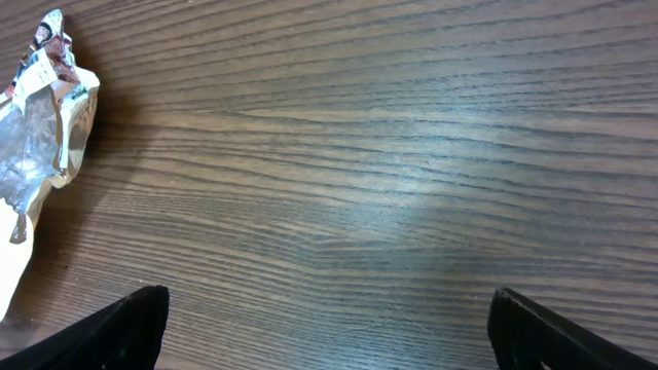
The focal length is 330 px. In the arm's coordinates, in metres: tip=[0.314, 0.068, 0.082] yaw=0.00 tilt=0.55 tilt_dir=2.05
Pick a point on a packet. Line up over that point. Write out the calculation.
Packet: at (48, 97)
Spot straight below the gripper: (372, 255)
Offset right in the image ≈ -0.200 m
Offset up in the image ≈ 0.095 m
Image right, in the arm's axes = (cos(yaw), sin(yaw)) = (cos(0.00), sin(0.00)) = (1.000, 0.000)
Image up, in the arm's axes = (-sin(yaw), cos(yaw)) = (0.000, 1.000)
Move = offset right × image right + offset up × image up = -0.200 × (1.000, 0.000) + 0.095 × (0.000, 1.000) = (-0.200, 0.095) m
New position = tip + move = (0.314, 0.068) + (-0.200, 0.095) = (0.114, 0.163) m
Distance to move = √((-0.200)² + 0.095²) = 0.221 m
Lined up already (within 0.02 m)? 0.221 ≥ 0.02, so no
